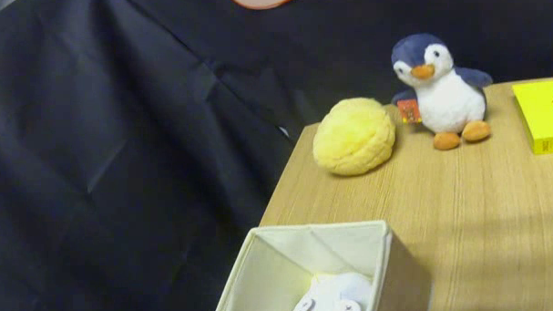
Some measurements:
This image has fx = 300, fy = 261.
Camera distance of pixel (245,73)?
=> About 1020 millimetres.
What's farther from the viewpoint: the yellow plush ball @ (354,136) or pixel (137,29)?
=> My answer is pixel (137,29).
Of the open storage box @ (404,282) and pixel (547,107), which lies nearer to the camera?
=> The open storage box @ (404,282) sits closer.
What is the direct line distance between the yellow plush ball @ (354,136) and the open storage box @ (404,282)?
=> Around 323 millimetres.
